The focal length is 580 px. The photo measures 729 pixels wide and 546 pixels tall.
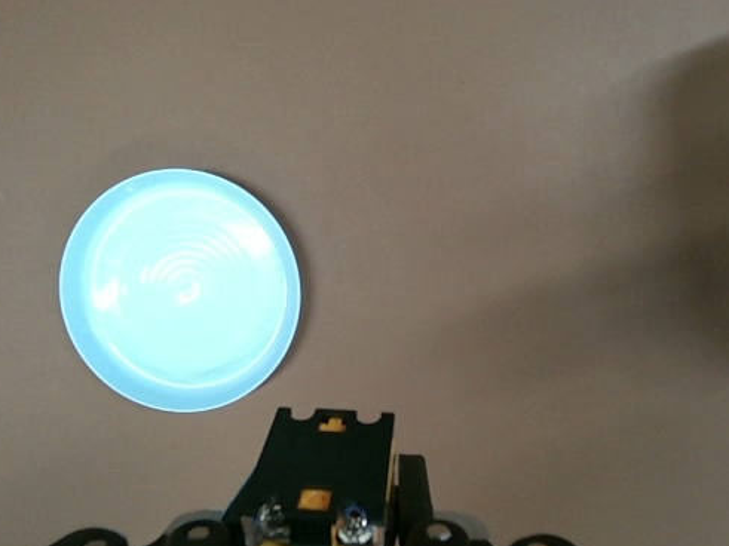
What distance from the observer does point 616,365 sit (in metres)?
0.444

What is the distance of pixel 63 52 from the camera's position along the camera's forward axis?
0.442 meters

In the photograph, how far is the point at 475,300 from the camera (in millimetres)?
445

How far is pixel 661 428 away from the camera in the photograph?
1.466 feet

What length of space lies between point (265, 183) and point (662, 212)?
0.304 meters

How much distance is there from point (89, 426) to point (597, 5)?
512mm

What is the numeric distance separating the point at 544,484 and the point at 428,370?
0.133 m

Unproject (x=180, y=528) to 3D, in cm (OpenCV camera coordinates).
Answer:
(-3.8, 5.3, 11.8)

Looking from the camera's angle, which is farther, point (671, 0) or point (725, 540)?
point (725, 540)

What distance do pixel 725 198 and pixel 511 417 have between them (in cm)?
23.4

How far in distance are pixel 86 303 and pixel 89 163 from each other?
0.354 ft

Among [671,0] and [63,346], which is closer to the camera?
[671,0]

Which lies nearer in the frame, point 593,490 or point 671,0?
point 671,0

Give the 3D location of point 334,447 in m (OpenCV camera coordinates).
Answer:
(-0.007, 0.039, 0.128)

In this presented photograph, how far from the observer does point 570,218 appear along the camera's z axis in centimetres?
43.6

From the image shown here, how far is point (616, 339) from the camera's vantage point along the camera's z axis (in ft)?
1.452

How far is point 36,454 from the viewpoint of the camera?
47.1 centimetres

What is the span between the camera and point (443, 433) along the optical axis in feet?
1.492

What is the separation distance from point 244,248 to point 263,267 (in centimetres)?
2.1

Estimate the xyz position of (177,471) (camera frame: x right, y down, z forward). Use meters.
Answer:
(-0.153, 0.162, 0.467)

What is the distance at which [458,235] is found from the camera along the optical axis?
1.447 ft
